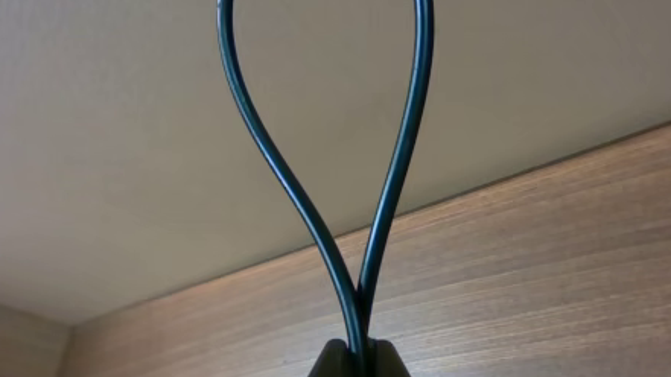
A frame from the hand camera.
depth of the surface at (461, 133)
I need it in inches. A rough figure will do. About 18 in.
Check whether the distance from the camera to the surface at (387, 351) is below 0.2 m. yes
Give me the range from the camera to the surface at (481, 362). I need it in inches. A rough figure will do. The surface at (481, 362) sits about 17 in away.
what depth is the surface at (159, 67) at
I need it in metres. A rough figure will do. Close to 0.41 m.
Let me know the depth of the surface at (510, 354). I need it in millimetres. Somewhere near 421 mm.
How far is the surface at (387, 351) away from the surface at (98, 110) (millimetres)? About 449 mm, straight-line.
